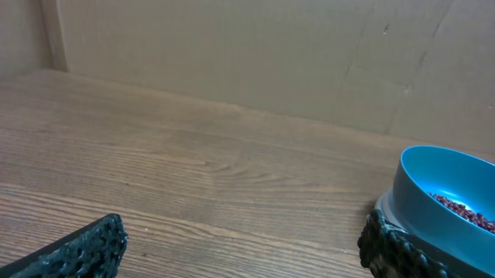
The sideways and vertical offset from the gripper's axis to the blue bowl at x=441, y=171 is 27 cm right and 12 cm down.
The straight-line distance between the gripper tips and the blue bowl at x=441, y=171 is 38 cm.
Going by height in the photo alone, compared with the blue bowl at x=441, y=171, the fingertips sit lower.
